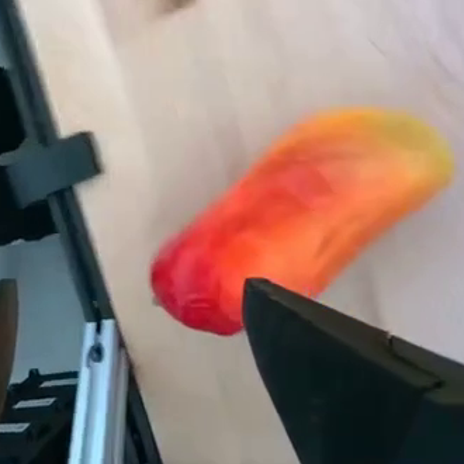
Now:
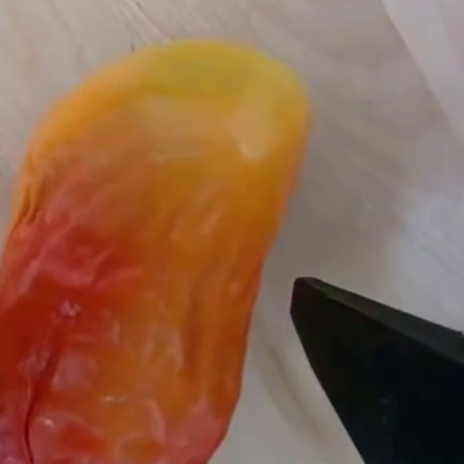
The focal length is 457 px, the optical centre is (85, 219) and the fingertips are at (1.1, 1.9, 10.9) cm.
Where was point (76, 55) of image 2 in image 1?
[308, 89]
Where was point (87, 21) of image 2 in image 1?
[323, 71]
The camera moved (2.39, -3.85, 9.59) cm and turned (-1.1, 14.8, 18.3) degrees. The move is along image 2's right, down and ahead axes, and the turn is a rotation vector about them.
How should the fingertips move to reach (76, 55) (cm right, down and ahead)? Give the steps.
Same point in image 1: (308, 89)
Lens distortion: small
Without the rotation = (308, 89) rotated by (1.1, -14.8, -18.3) degrees = (130, 48)
Shift in x = 130 - 76 = 54 px
Pixels from centre = 130 - 85 = 45 px
Depth = (focal length * move right - pixels from centre * move ahead) / shift = (457 * 2.39 - 45 * 9.59) / 54 = (1092.23 - 431.55) / 54 = 660.68 / 54 = 12.2 cm
Right of the camera = (x - centre x) * depth / focal length = (76 - 85) * 12.2 / 457 = -0.2 cm
Down from the camera = (y - centre y) * depth / focal length = (55 - 219) * 12.2 / 457 = -4.4 cm
From the fingertips = (right, down, depth) - fingertips = (-0.2, -4.4, 12.2) - (1.1, 1.9, 10.9) = (-1.3, -6.3, 1.3) cm
Is that point where the fingertips would close? no
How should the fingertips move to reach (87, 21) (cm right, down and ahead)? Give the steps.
Same point in image 1: (323, 71)
Lens distortion: small
Without the rotation = (323, 71) rotated by (1.1, -14.8, -18.3) degrees = (137, 29)
Shift in x = 137 - 87 = 50 px
Pixels from centre = 137 - 85 = 52 px
Depth = (focal length * move right - pixels from centre * move ahead) / shift = (457 * 2.39 - 52 * 9.59) / 50 = (1092.23 - 498.68) / 50 = 593.55 / 50 = 11.9 cm
Right of the camera = (x - centre x) * depth / focal length = (87 - 85) * 11.9 / 457 = 0.1 cm
Down from the camera = (y - centre y) * depth / focal length = (21 - 219) * 11.9 / 457 = -5.2 cm
From the fingertips = (right, down, depth) - fingertips = (0.1, -5.2, 11.9) - (1.1, 1.9, 10.9) = (-1.0, -7.1, 1.0) cm
Is that point where the fingertips would close? no
